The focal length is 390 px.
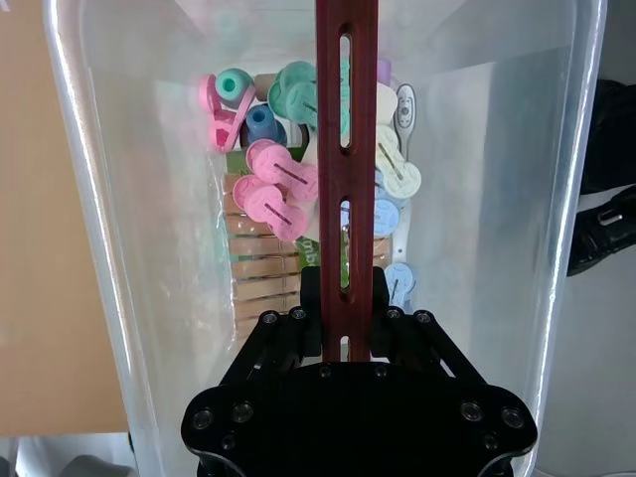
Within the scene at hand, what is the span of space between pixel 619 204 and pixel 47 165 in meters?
0.912

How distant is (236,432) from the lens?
104 mm

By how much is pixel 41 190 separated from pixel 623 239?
0.933 m

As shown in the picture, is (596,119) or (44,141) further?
(596,119)

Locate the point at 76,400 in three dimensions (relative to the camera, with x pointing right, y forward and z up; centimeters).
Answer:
(-30.0, 48.2, -20.2)

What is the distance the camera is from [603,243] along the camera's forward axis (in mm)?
751

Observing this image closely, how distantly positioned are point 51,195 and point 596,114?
2.916 feet

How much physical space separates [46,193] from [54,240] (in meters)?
0.053

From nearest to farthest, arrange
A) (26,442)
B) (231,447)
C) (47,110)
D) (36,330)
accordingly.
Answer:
(231,447) → (47,110) → (36,330) → (26,442)

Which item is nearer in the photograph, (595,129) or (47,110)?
(47,110)

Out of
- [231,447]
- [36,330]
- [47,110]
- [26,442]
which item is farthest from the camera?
[26,442]

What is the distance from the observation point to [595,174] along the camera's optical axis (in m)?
0.725

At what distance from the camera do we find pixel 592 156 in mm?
724

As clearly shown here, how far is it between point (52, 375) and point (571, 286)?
108.0 cm

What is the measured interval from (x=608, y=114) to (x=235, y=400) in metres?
0.866

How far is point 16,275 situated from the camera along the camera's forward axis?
0.435 meters

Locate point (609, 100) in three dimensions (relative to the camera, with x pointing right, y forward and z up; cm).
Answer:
(54.5, 71.7, 25.7)

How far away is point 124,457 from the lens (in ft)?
2.160

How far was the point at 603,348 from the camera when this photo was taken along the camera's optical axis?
3.175 ft

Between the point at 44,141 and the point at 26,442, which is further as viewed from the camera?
the point at 26,442

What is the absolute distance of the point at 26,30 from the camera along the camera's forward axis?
1.193ft

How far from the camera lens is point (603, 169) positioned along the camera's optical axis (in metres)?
0.713

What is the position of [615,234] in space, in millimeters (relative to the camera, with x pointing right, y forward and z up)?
(571, 736, 10)
